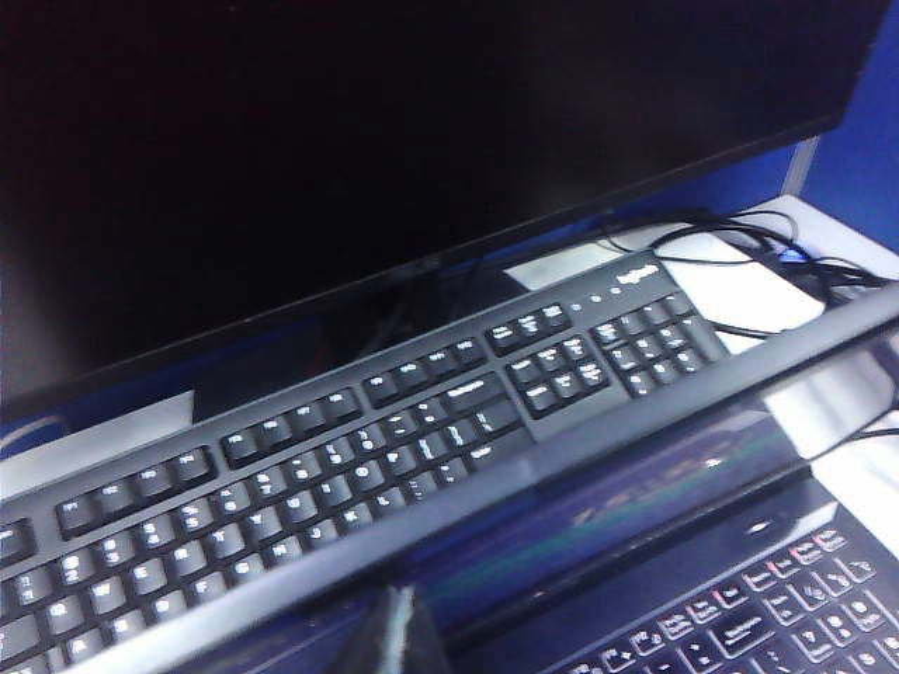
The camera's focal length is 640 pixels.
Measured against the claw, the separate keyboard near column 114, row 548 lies left.
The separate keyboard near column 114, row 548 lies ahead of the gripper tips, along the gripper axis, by 6.3 inches.
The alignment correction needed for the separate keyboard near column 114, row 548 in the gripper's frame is 6.4 inches left and 6.5 inches down.
